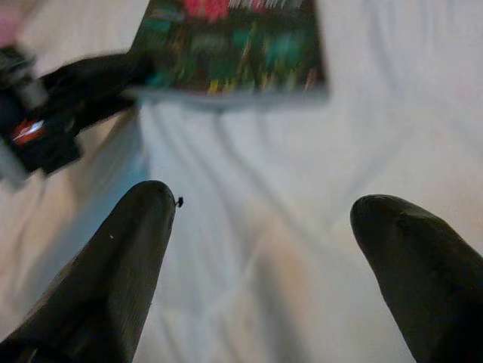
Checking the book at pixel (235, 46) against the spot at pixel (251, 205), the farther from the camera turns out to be the book at pixel (235, 46).
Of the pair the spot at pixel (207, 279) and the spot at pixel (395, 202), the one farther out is the spot at pixel (207, 279).
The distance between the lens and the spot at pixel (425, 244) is 2.7 inches.
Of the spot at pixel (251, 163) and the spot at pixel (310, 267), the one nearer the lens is the spot at pixel (310, 267).
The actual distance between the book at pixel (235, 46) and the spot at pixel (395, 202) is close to 7.1 inches.
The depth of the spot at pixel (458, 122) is 6.0 inches.
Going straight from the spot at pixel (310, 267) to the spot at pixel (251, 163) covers 2.8 inches.
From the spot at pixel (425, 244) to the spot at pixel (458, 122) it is 4.6 inches.
